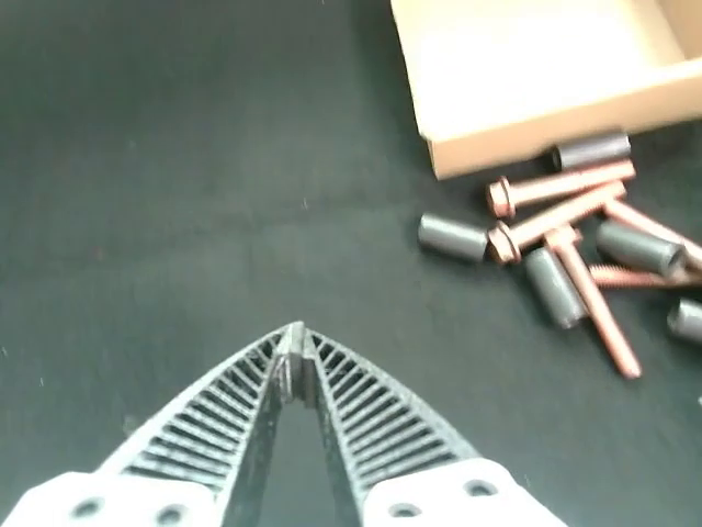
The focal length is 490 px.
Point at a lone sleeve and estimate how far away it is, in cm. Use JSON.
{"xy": [452, 237], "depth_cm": 24.8}
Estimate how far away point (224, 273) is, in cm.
28.1
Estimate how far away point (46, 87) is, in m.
0.364
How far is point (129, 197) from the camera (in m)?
0.313
